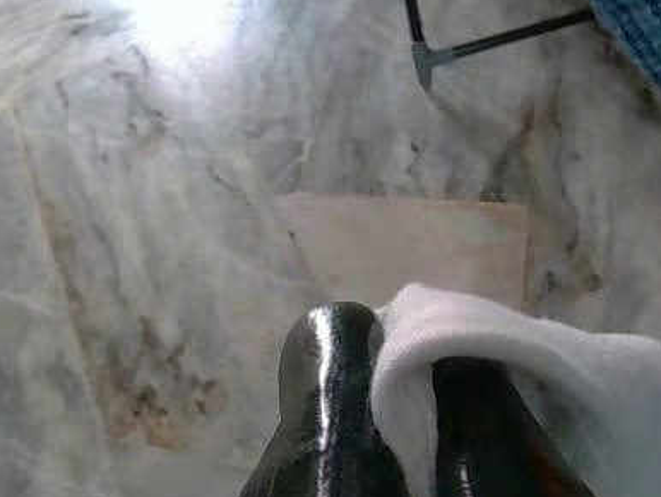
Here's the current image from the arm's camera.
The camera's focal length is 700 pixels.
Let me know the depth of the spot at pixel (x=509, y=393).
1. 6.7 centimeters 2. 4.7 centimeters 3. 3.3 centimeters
1. 6.7 centimeters
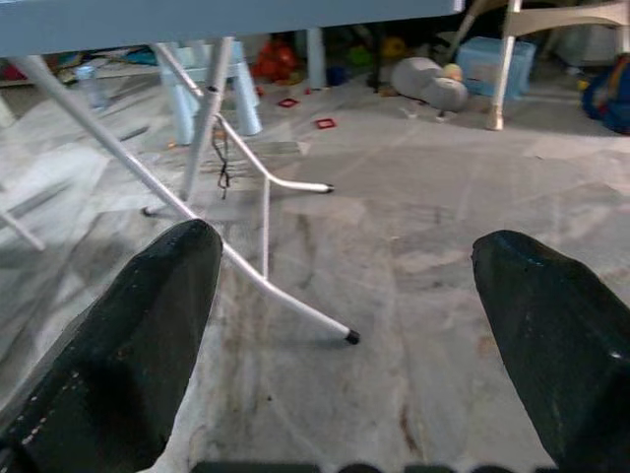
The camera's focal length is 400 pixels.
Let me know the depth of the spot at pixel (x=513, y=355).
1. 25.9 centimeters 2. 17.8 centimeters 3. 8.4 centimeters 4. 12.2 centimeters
3. 8.4 centimeters
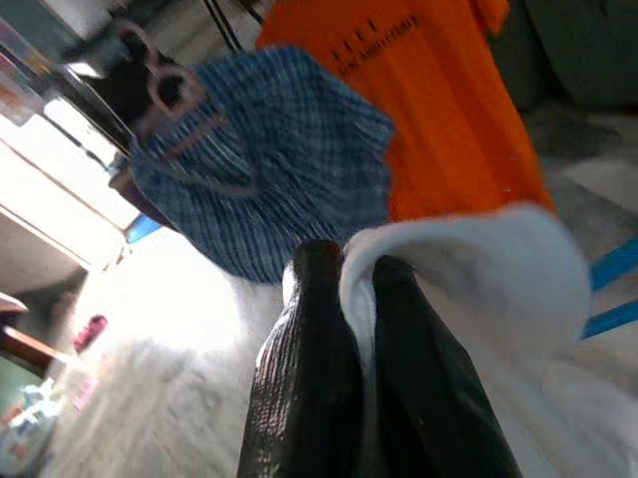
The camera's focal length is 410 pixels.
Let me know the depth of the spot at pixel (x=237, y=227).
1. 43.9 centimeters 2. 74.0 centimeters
2. 74.0 centimeters
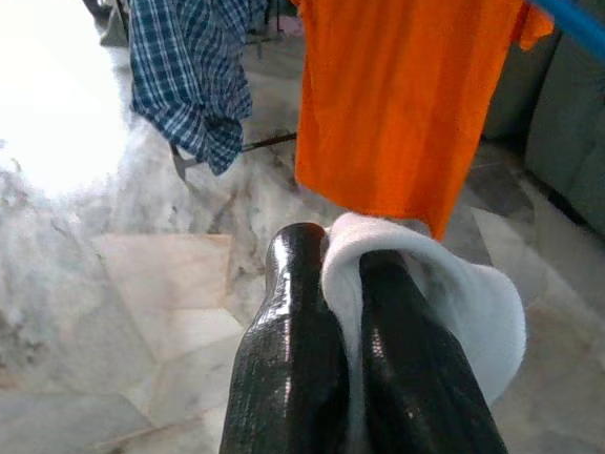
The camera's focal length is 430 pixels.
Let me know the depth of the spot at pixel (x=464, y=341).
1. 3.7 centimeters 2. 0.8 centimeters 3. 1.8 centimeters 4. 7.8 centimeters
4. 7.8 centimeters
